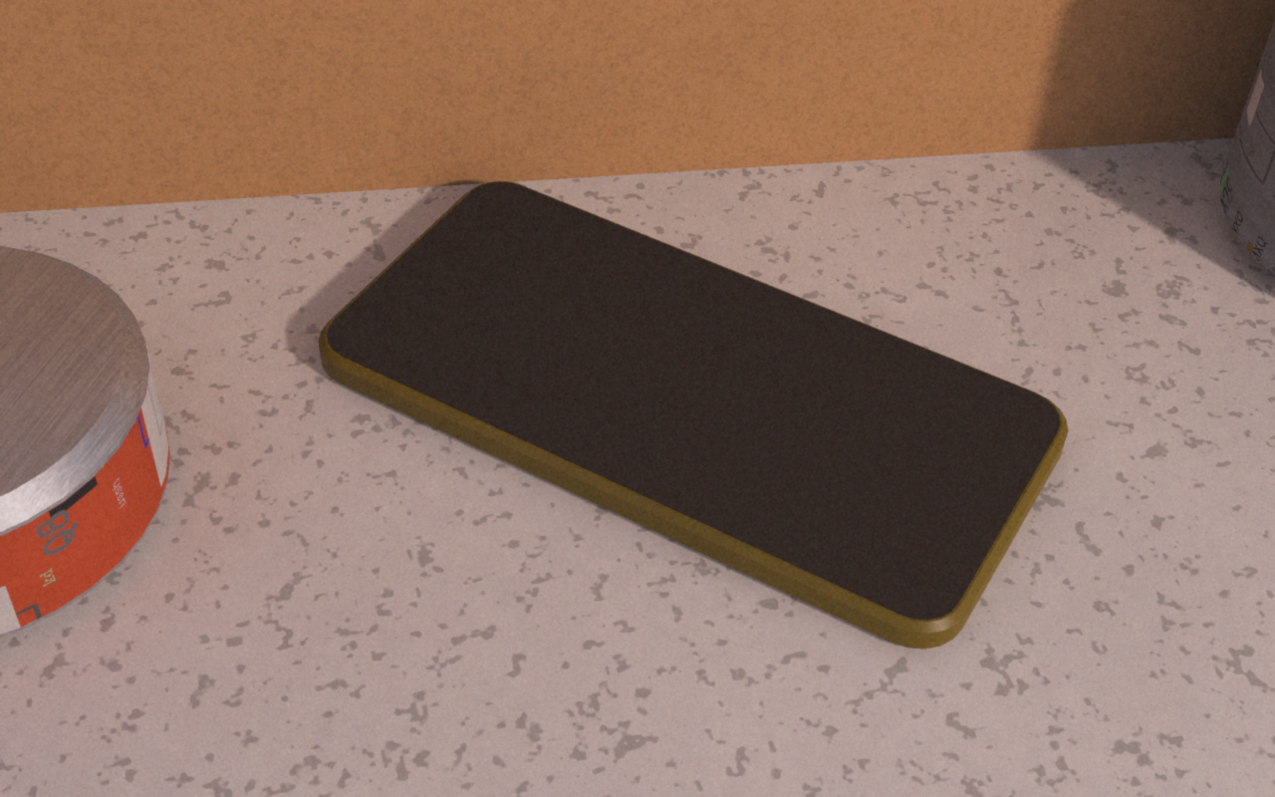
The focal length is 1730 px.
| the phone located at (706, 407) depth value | 365 mm. |
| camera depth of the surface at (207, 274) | 402 mm. |
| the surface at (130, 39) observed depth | 386 mm. |
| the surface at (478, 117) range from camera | 414 mm. |
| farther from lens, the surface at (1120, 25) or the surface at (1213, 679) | The surface at (1120, 25). |
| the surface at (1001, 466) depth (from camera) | 356 mm. |
